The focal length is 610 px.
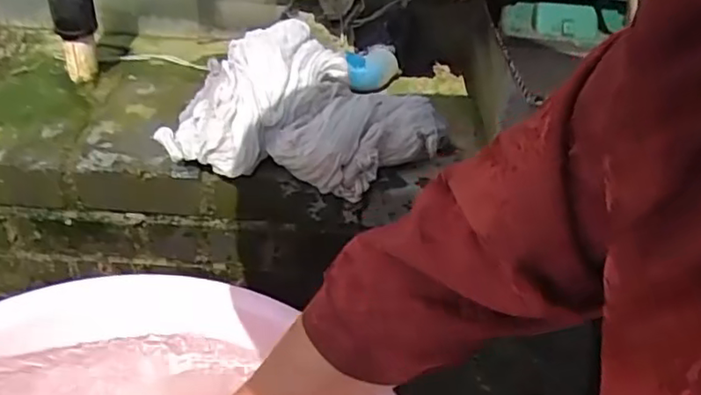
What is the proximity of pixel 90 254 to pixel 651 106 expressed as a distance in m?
0.55

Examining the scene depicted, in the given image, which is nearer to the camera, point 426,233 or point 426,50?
point 426,233

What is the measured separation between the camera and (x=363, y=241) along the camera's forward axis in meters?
0.35

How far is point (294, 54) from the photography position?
1.792ft

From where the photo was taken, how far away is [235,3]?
0.77 m

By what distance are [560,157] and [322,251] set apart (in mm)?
370

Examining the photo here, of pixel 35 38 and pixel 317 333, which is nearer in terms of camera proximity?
pixel 317 333

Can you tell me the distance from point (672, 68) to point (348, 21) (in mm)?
532

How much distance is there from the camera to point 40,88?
0.64 metres

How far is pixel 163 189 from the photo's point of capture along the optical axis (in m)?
0.56

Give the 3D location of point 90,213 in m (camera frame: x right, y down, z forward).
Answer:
(-0.250, 0.015, 0.578)

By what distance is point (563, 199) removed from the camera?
10.67 inches

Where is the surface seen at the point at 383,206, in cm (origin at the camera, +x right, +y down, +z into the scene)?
(3.0, 0.8, 57.3)

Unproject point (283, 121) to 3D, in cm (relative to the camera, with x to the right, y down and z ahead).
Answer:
(-5.8, -6.6, 52.9)

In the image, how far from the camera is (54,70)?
66.5cm

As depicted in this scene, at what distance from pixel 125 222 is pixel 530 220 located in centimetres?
43.0

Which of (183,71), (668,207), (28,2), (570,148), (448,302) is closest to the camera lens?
(668,207)

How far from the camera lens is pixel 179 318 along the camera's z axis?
0.53 metres

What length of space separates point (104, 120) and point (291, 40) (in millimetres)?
206

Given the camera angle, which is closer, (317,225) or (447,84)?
(317,225)

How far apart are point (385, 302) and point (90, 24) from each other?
0.45m

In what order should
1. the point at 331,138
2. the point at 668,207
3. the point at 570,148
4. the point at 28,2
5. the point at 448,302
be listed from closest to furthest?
the point at 668,207 < the point at 570,148 < the point at 448,302 < the point at 331,138 < the point at 28,2

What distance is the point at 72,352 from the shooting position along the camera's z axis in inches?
20.05
